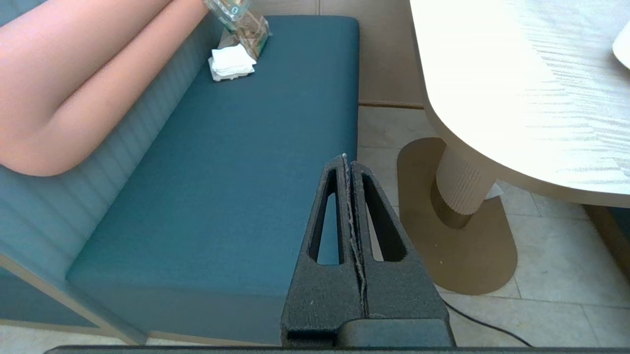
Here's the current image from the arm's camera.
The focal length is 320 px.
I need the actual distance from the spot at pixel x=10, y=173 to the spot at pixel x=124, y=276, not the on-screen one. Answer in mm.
Looks like 250 millimetres.
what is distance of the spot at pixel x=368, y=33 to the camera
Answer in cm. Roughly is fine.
It's about 148 centimetres away.
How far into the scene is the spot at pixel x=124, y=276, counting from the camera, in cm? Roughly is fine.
It's roughly 61 centimetres from the lens.
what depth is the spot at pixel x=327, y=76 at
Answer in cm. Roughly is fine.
It's roughly 104 centimetres from the lens.
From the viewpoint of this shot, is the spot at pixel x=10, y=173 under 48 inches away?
Yes
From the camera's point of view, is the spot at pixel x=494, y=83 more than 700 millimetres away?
No
